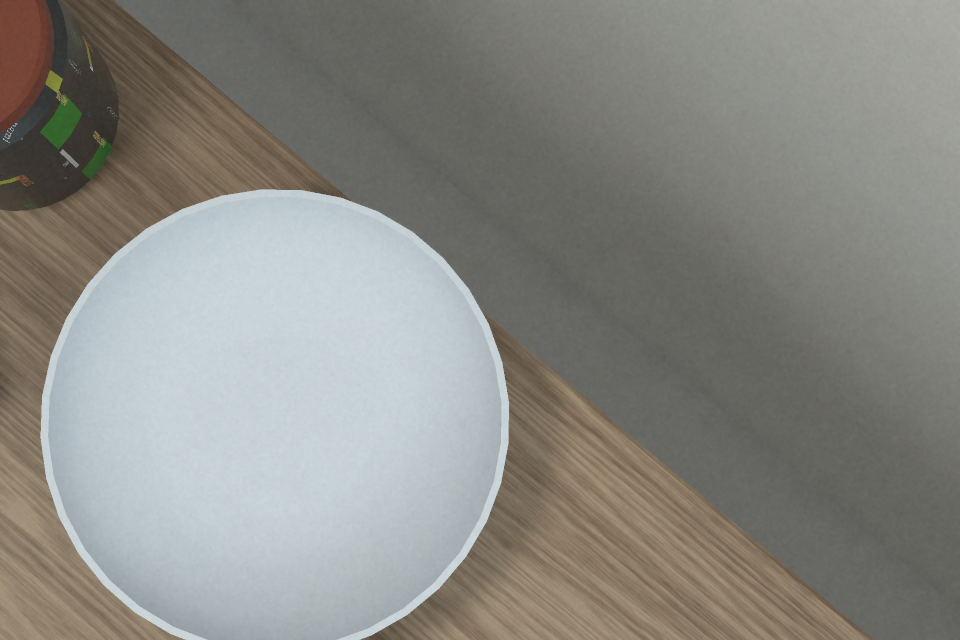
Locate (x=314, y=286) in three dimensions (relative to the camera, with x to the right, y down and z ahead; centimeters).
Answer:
(-7.0, -1.4, 72.7)

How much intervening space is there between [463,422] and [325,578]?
86 mm

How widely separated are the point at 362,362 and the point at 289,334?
3.3cm

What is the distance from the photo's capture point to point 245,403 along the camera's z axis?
0.73 m

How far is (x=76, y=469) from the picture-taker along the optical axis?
27.32 inches

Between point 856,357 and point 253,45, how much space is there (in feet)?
2.48

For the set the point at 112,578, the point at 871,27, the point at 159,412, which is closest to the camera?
the point at 871,27

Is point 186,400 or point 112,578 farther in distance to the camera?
point 186,400

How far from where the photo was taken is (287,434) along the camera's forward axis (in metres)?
0.72

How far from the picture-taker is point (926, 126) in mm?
667

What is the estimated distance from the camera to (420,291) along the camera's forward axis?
71.2cm

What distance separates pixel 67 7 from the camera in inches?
29.40

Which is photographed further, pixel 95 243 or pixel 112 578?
pixel 95 243

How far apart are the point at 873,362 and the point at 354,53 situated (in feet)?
1.80

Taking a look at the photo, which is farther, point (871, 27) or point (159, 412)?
point (159, 412)

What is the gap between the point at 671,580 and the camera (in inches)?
28.63

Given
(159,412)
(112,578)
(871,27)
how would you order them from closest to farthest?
(871,27)
(112,578)
(159,412)

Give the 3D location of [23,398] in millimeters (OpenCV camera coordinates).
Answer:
(-195, 33, 728)

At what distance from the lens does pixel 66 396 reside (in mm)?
693

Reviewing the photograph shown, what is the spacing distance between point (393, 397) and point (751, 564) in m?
0.17

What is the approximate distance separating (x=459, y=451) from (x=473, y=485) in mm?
19

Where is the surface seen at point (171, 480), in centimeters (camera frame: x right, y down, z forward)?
(-13.0, 6.8, 72.0)

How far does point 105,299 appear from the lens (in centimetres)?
69.8
